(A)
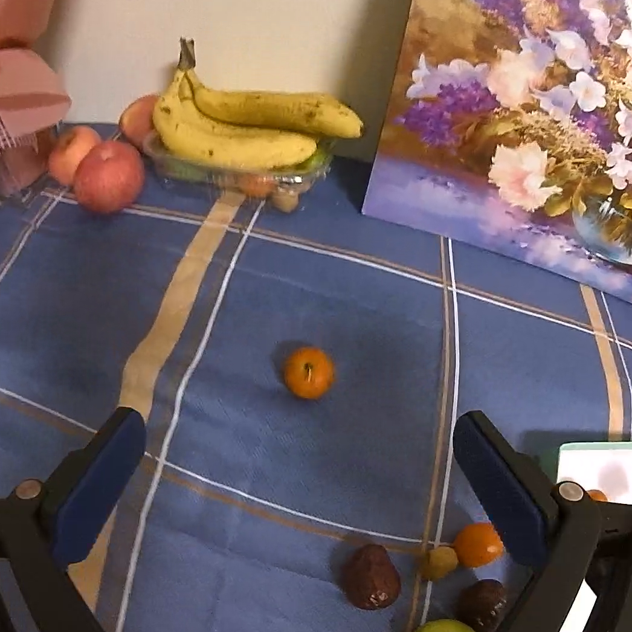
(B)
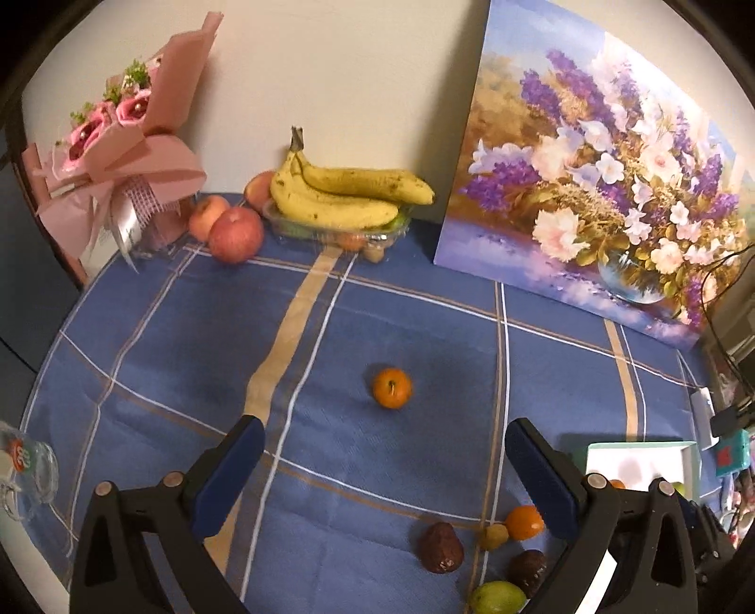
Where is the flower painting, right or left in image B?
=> Right
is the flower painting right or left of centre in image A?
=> Right
